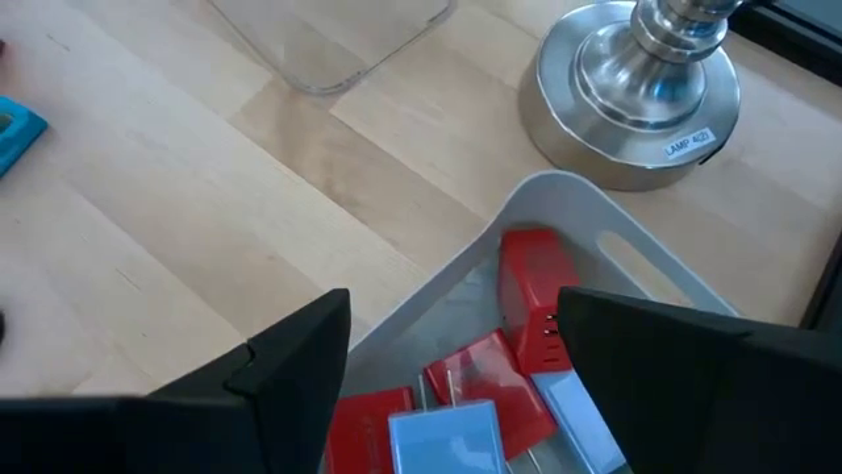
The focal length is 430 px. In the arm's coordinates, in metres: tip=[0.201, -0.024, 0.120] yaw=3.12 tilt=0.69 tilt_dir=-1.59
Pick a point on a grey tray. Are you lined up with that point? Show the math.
Grey tray: at (553, 198)
Going straight down, the gripper lands at: (438, 348)
Offset right in the image ≈ 0.051 m
Offset up in the image ≈ 0.062 m
Image right, in the arm's axes = (cos(yaw), sin(yaw)) = (cos(3.12), sin(3.12)) = (-1.000, 0.022)
Image up, in the arm's axes = (-sin(yaw), cos(yaw)) = (-0.022, -1.000)
Move = offset right · image right + offset up · image up = 0.051 · (-1.000, 0.022) + 0.062 · (-0.022, -1.000) = (-0.052, -0.061) m
Goal = tip + move = (0.201, -0.024) + (-0.052, -0.061) = (0.149, -0.085) m
Length of the move = √((-0.052)² + (-0.061)²) = 0.080 m
Lined up (within 0.02 m)? 0.080 ≥ 0.02, so no
